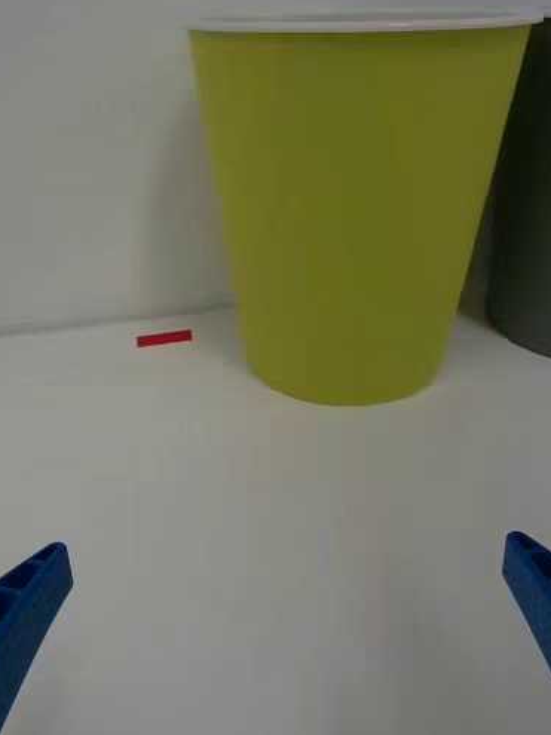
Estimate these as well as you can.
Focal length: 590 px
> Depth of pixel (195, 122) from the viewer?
roughly 44.2 centimeters
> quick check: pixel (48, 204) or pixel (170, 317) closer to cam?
pixel (48, 204)
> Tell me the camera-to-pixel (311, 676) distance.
roughly 23.6 centimeters
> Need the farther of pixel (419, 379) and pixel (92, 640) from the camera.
pixel (419, 379)
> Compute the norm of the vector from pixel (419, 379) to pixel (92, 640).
roughly 26.5 centimeters
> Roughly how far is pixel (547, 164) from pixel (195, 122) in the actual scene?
roughly 25.3 centimeters
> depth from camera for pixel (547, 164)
roughly 39.3 centimeters
